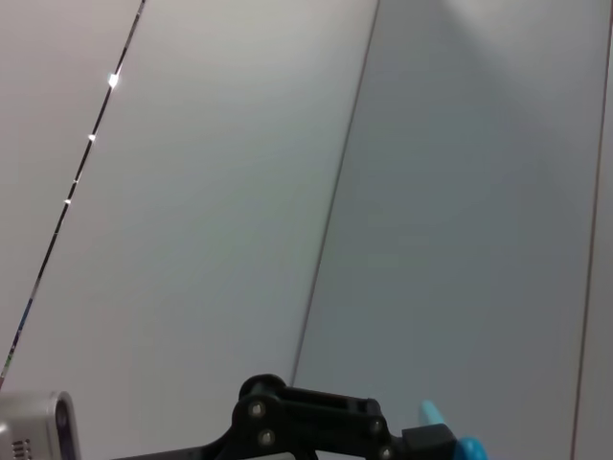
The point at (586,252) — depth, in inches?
approx. 21 in
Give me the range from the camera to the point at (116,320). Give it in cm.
approx. 69 cm
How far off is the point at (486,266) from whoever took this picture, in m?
approx. 0.62 m
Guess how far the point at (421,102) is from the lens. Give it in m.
approx. 0.80 m
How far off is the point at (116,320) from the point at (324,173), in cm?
approx. 36 cm
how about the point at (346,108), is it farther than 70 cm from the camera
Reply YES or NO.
YES
